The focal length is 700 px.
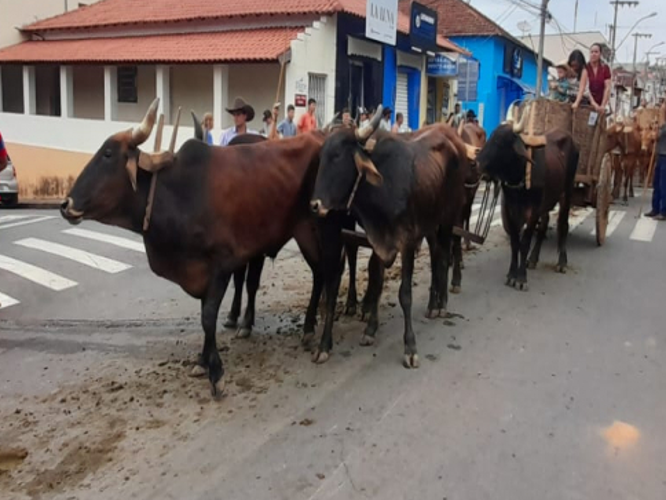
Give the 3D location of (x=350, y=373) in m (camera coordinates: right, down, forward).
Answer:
(0.12, 0.92, 5.28)

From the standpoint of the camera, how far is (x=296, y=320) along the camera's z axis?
6646 mm

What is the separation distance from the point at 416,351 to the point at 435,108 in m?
23.0

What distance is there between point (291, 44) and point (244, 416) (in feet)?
44.8

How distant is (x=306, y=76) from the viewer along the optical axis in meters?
17.7

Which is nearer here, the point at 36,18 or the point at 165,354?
the point at 165,354

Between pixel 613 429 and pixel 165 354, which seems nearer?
pixel 613 429

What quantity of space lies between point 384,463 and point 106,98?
739 inches

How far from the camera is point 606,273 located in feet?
28.3

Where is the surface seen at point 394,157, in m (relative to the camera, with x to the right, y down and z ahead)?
(0.49, -0.74, 5.65)

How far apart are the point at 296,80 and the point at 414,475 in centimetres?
1459

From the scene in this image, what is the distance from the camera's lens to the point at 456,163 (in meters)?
6.57

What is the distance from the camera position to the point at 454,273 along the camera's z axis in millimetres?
7813

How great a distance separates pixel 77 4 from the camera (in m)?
25.2

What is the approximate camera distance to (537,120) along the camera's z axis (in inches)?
350

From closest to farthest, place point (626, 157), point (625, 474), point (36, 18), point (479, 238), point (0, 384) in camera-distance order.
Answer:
1. point (625, 474)
2. point (0, 384)
3. point (479, 238)
4. point (626, 157)
5. point (36, 18)

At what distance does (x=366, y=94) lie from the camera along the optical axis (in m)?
21.3

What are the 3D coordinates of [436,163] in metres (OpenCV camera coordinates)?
(0.90, -0.76, 6.16)

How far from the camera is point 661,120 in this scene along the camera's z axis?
50.7ft

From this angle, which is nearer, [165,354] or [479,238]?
[165,354]

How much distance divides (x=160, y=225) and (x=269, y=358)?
142 cm

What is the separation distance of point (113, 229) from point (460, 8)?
27266 millimetres

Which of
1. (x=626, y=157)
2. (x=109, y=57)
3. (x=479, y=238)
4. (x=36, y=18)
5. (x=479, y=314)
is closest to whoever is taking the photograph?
(x=479, y=314)
